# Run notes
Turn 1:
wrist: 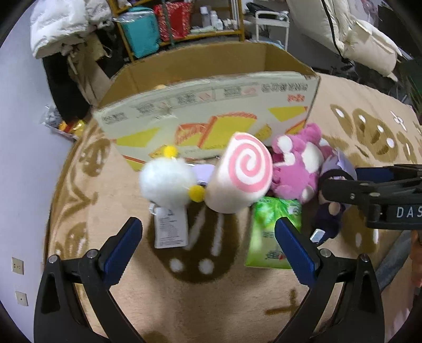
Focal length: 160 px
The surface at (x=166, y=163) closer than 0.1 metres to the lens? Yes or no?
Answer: No.
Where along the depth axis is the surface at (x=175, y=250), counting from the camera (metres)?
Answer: Maybe 0.168 metres.
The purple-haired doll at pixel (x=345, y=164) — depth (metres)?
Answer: Roughly 0.121 metres from the viewpoint.
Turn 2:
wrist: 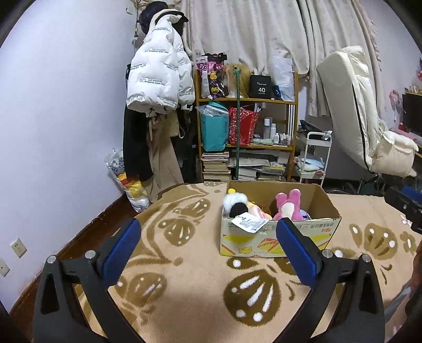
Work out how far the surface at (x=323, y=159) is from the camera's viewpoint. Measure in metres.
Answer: 1.131 metres from the camera.
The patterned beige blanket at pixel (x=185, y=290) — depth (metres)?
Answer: Estimated at 0.245 metres.
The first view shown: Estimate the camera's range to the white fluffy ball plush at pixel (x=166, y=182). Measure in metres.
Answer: Roughly 0.155 metres.
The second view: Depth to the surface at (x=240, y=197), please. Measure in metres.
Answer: 0.299 metres.
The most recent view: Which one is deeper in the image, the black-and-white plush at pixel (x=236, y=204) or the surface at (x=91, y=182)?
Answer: It's the surface at (x=91, y=182).
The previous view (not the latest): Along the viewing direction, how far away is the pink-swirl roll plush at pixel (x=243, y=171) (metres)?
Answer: The camera is 0.145 metres from the pink-swirl roll plush at pixel (x=243, y=171).
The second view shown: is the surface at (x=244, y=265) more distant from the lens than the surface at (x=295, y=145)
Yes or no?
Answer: No.
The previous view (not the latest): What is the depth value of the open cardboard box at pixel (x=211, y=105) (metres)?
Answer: 0.146 metres.
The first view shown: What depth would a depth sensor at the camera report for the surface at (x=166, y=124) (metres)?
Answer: Roughly 0.158 metres from the viewpoint.
